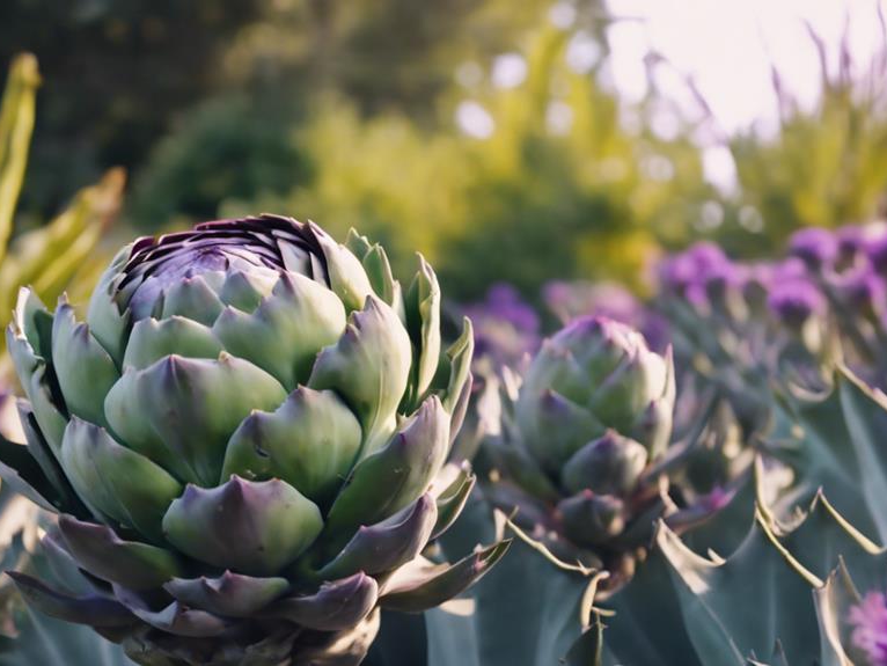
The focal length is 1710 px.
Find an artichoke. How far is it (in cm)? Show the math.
Pixel: (588, 445)
Edge pixels: (584, 562), (595, 316)
Apparent span = √((595 - 584)² + (562 - 316)²) = 246 px
Physical span ≈ 8.7 cm
Distance = focal length · physical span / apparent span = 1710 · 8.7 / 246 = 60.5 cm
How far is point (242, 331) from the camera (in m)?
0.484
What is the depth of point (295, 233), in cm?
51.2
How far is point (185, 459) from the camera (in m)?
0.489
